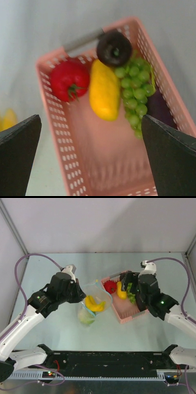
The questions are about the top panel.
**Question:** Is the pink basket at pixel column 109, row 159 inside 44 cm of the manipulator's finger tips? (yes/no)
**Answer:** Yes.

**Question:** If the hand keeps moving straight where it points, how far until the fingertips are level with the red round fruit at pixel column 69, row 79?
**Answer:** About 6.0 in.

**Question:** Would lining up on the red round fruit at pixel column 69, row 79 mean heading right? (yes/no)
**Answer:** No.

